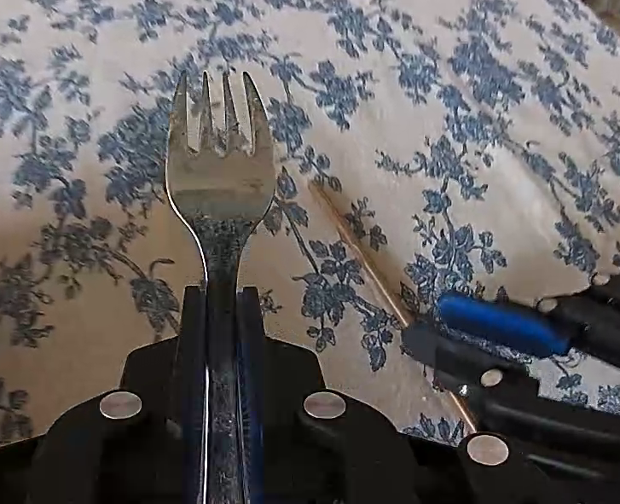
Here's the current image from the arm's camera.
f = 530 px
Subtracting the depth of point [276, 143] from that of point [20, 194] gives -1.6 inches.
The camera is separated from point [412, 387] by 8.6 inches.
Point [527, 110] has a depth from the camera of 12.6 inches.
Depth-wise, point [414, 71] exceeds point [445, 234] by 2.4 inches.
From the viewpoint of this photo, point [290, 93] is 11.6 inches away.
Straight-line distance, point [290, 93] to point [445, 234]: 4.7 inches.
